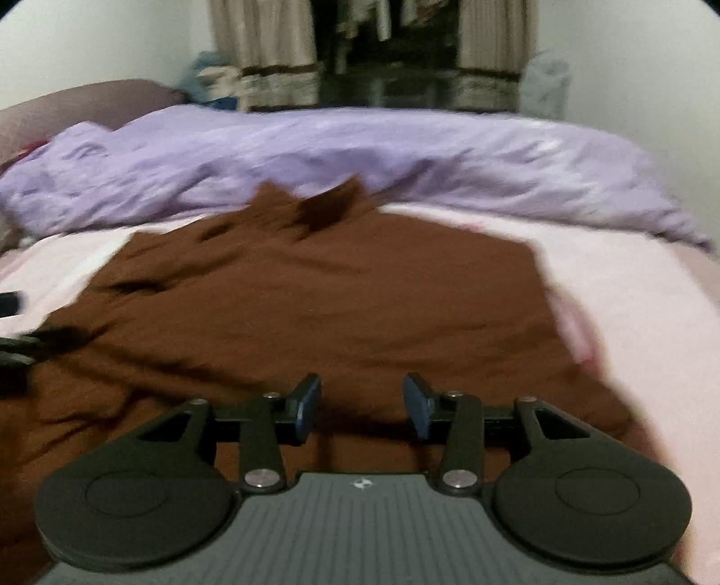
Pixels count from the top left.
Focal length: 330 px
What's the depth to the point at [200, 539]? Answer: 37 mm
distance camera the point at [481, 424] Answer: 78 mm
Relative to the point at [588, 157], how far back does the point at [449, 38] sit? Answer: 1697 mm
Now determine: the point at [402, 85] or the point at [587, 326], which is farther from the camera? Answer: the point at [402, 85]
What is the true 3D distance from the point at [588, 157] to the point at [449, 38]? Answer: 2671 mm
How distant is the point at [200, 539] from the point at [481, 424]? Answer: 69 mm
Let me know the depth of the point at [530, 211]. Answer: 417 mm
The point at [530, 211] is how far from the point at [402, 85]? Answer: 3134 mm
